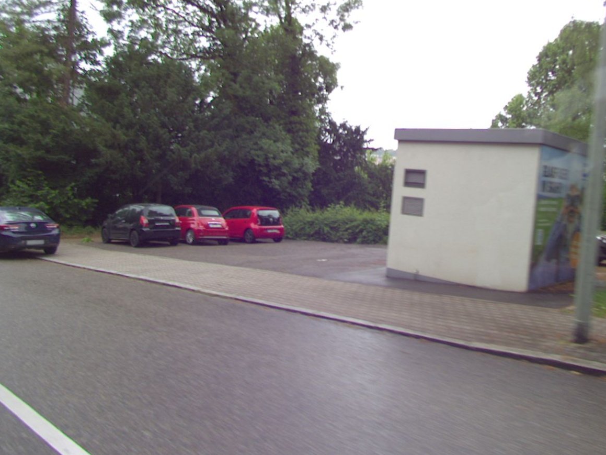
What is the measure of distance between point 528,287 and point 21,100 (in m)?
29.4

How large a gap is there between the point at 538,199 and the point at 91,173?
19.8 m

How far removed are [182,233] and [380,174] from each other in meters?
22.4

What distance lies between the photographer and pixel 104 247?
18810 millimetres

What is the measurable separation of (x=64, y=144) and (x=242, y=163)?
769 cm

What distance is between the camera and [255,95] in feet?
85.0

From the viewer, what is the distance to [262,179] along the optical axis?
101 feet

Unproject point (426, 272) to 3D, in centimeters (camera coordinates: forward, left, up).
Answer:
(1018, -245, -86)

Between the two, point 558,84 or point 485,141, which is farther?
point 558,84

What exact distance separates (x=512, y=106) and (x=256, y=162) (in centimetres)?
2413

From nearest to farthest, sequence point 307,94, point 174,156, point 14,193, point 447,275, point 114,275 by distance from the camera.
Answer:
point 447,275, point 114,275, point 174,156, point 14,193, point 307,94

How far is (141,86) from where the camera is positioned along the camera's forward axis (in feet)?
77.0

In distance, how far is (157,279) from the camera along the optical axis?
11482 millimetres

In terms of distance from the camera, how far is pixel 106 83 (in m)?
23.5

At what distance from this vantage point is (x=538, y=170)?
8.55 m

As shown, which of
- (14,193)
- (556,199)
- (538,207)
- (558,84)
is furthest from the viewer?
(558,84)

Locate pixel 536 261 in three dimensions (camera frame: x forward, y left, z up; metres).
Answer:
(8.80, -4.05, -0.58)

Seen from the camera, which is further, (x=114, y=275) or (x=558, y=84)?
(x=558, y=84)

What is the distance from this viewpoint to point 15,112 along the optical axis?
1080 inches

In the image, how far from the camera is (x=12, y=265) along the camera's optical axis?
14.4 meters

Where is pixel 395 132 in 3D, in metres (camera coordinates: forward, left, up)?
(10.56, -1.92, 1.90)

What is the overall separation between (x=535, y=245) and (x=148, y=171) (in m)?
19.0

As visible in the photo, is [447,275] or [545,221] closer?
[545,221]
